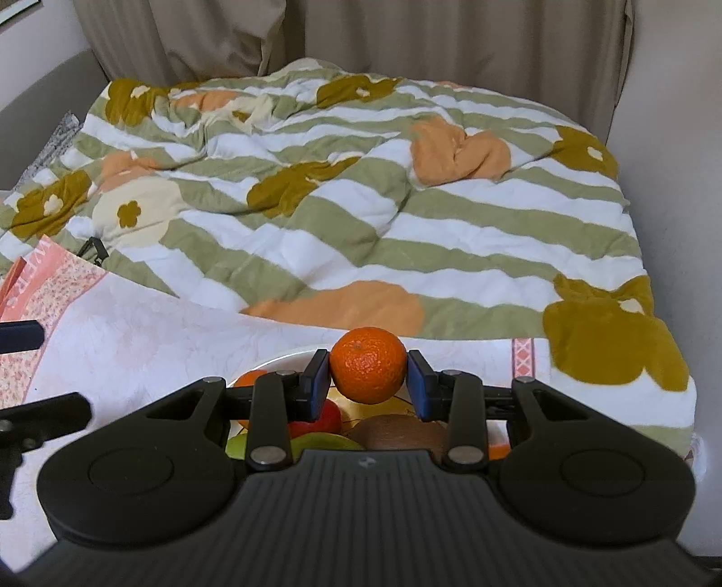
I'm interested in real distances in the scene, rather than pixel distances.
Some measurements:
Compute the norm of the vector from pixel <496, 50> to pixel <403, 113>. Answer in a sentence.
I get 0.498 meters.

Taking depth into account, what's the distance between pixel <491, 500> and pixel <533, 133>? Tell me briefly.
About 0.833 meters, straight-line.

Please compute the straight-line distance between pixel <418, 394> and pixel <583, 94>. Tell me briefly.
Straight line: 1.260 meters.

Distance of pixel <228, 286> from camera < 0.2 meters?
No

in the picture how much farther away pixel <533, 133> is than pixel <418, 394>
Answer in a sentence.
My estimate is 0.573 meters.

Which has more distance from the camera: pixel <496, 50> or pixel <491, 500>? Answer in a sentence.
The farther one is pixel <496, 50>.

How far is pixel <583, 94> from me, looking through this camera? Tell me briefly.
0.866 meters.

